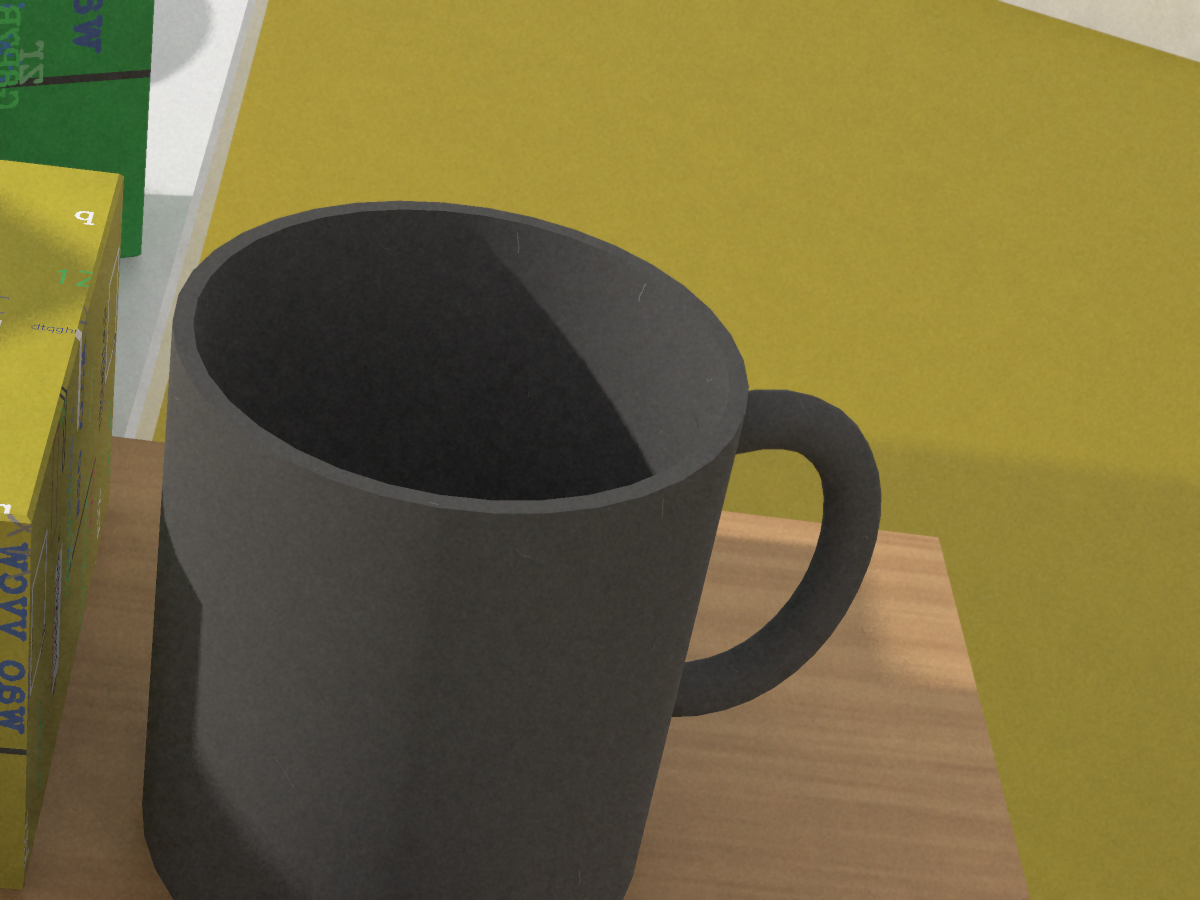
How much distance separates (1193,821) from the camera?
163.9 centimetres

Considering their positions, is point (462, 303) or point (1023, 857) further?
point (1023, 857)

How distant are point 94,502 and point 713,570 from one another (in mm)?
131

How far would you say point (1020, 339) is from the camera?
2.222 meters

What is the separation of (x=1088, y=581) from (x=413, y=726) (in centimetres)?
163.4

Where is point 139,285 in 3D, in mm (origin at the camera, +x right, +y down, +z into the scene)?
(-111, -40, 518)

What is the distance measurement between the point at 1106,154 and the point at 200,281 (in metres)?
2.441

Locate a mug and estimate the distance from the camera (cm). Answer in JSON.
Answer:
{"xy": [443, 622], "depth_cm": 30.2}

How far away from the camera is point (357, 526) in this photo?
0.295 meters

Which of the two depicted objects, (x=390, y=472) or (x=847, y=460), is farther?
(x=390, y=472)

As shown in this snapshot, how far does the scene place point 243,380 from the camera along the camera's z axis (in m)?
0.356

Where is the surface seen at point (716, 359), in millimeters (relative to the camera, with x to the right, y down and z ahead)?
(18, -14, 339)

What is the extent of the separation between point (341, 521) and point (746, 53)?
2.490m

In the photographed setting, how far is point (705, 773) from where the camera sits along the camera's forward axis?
403 millimetres

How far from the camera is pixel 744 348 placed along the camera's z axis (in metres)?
2.114

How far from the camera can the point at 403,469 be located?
0.389m

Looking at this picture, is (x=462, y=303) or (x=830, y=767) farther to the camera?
(x=830, y=767)

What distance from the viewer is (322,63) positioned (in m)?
2.491
